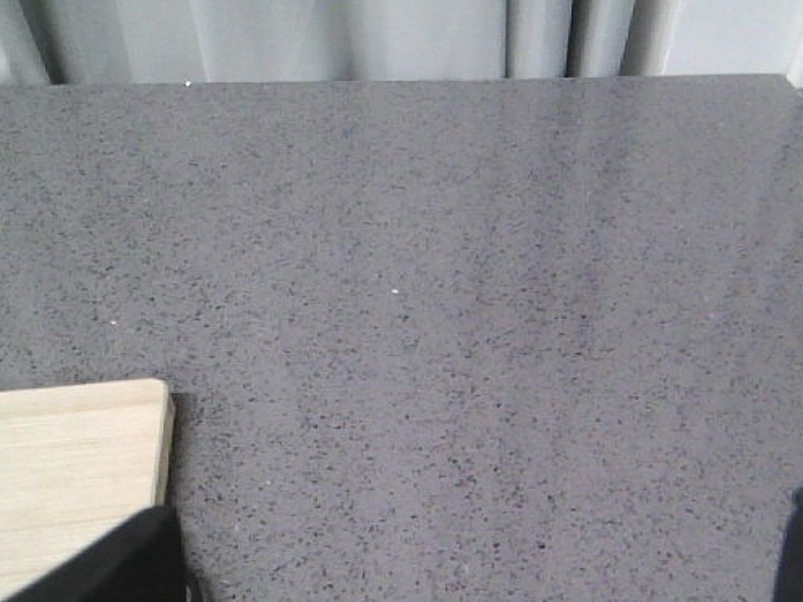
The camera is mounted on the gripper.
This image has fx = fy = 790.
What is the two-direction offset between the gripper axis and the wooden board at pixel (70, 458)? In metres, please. 0.186 left / 0.101 down
